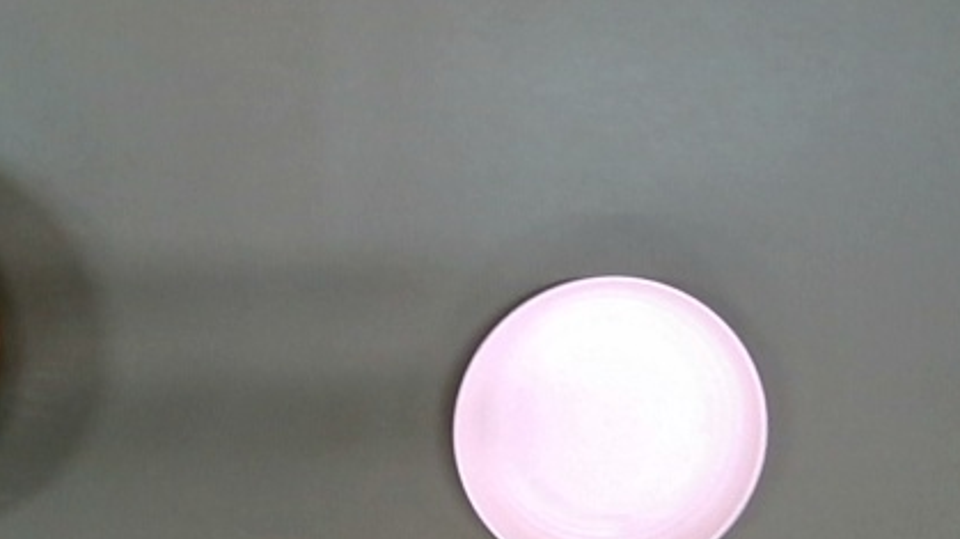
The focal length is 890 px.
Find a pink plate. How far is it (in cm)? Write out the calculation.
Position in the image: (612, 413)
Edges: (454, 430), (766, 430)
Apparent size = 766 − 454 = 312 px
Actual size ≈ 19.6 cm
Distance = focal length × actual size ÷ apparent size = 890 × 19.6 ÷ 312 = 55.9 cm
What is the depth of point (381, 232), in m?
0.56
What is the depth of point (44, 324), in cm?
56.2
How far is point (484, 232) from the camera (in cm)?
56.4
